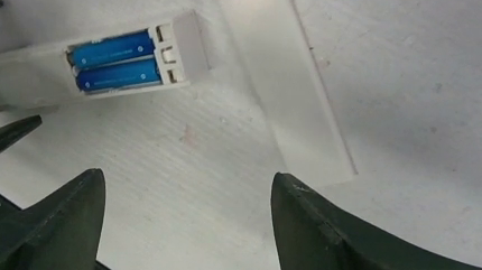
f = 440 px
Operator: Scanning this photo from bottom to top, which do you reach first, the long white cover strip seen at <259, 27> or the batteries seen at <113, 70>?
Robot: The batteries.
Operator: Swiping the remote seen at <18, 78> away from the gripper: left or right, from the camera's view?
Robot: Left.
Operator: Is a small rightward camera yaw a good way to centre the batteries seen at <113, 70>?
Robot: No.
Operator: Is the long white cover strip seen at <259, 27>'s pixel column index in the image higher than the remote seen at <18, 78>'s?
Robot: Yes.
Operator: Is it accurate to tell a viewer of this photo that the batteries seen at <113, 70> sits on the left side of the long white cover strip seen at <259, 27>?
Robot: Yes.
